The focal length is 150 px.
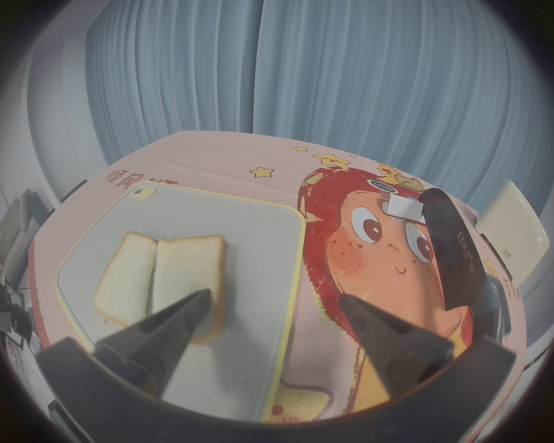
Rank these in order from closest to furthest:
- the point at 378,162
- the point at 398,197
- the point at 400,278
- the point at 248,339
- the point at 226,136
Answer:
the point at 248,339 < the point at 400,278 < the point at 398,197 < the point at 378,162 < the point at 226,136

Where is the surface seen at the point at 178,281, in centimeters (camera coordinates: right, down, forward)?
(-6.8, 4.1, 8.8)

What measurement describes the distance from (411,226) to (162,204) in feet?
1.066

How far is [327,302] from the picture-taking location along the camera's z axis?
0.322ft

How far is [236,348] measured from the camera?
7.0 centimetres

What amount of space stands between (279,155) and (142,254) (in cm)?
27.0

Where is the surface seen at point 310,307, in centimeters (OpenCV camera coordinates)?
(2.3, 5.9, 9.5)

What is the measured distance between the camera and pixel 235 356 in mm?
67

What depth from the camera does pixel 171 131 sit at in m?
1.018

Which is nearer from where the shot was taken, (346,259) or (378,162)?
(346,259)

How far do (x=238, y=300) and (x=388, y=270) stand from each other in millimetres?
134

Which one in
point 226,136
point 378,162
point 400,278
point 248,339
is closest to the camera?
point 248,339

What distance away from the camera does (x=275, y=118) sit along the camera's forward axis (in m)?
0.768

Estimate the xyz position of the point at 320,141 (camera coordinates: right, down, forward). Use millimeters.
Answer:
(248, -469, 788)

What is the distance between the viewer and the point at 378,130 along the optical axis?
634mm

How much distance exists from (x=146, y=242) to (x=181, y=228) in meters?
0.035

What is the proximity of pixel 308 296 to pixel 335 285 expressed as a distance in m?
0.025

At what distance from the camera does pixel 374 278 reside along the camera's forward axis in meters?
0.112

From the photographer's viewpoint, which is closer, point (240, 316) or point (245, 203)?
point (240, 316)

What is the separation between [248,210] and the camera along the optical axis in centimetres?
15.6

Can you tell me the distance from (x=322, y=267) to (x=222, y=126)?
109.1cm

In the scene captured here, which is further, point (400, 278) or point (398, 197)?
point (398, 197)

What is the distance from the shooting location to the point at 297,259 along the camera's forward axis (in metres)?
0.120
